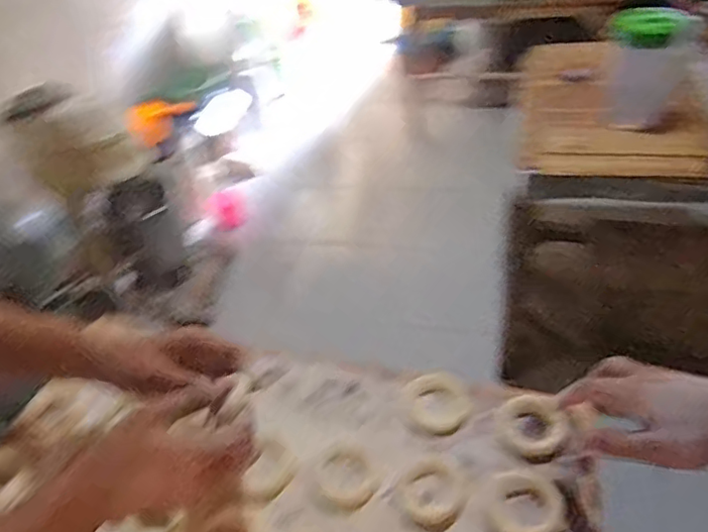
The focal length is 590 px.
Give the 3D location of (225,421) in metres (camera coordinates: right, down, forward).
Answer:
(-0.109, 0.132, 0.498)

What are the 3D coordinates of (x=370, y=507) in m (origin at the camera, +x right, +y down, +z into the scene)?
(0.015, 0.223, 0.543)

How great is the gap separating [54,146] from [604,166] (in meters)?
1.577

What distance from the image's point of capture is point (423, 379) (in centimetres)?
63.2

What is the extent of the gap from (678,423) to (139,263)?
78.15 inches

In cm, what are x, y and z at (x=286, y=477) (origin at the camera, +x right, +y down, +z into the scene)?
(-6.4, 20.3, 56.2)

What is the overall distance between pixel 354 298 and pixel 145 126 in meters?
1.077

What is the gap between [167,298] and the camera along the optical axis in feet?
6.229

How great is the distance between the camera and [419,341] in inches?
95.26

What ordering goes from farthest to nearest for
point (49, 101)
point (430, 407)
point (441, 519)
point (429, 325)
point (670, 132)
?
1. point (429, 325)
2. point (49, 101)
3. point (670, 132)
4. point (430, 407)
5. point (441, 519)

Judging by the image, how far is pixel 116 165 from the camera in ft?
6.284

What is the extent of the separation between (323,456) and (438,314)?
5.857ft

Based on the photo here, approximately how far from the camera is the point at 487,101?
2758 millimetres

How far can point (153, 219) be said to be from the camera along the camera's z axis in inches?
80.32

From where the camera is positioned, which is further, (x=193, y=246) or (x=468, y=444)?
(x=193, y=246)

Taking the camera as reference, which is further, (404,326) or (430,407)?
(404,326)

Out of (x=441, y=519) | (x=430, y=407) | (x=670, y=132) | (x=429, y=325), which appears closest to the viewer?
(x=441, y=519)

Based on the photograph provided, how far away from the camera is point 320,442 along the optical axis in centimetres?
58.8

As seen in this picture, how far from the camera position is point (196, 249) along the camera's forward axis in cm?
216.1

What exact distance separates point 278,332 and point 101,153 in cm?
95.9

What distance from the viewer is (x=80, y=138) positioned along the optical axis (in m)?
1.832

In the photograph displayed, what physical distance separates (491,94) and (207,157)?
1333mm

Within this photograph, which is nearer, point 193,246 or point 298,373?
point 298,373
